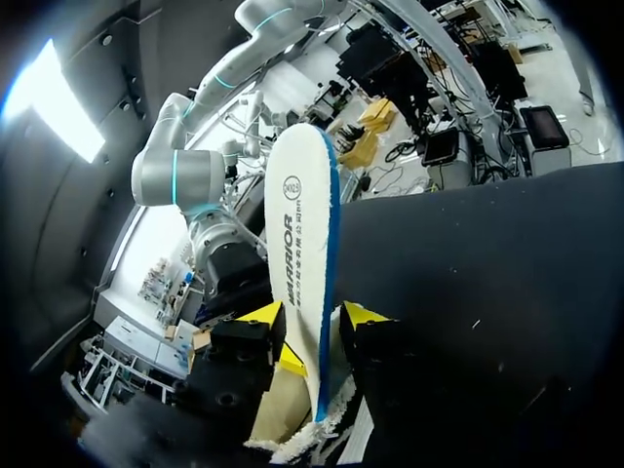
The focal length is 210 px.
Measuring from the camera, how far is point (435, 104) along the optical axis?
1562 mm

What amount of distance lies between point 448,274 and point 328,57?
7.292m

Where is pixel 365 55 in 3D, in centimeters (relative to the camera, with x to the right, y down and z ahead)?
(34.6, -117.6, 98.9)

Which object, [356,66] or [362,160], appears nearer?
[356,66]

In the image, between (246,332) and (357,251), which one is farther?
(357,251)

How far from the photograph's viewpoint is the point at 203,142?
407.5cm

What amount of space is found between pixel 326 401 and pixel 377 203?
0.267 m

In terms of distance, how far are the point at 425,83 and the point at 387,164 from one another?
2.935ft

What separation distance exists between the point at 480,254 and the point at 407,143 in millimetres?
1927

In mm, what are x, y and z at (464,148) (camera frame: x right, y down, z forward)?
(718, -384, 734)

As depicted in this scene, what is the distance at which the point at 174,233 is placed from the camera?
385.9cm

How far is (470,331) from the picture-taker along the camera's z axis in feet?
0.354

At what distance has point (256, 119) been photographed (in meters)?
1.225

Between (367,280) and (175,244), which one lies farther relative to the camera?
(175,244)

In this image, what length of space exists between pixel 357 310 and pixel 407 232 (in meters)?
0.155

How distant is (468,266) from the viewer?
0.460ft

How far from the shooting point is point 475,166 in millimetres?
773

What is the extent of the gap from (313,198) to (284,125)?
5.826 feet

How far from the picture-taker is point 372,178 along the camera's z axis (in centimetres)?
190.0

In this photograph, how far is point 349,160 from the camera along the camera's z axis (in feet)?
6.994

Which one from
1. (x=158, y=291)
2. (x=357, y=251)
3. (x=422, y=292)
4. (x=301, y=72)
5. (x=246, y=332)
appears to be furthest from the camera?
(x=301, y=72)

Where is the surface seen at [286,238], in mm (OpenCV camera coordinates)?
(-15, 5, 110)

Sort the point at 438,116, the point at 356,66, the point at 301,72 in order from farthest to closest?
the point at 301,72, the point at 356,66, the point at 438,116
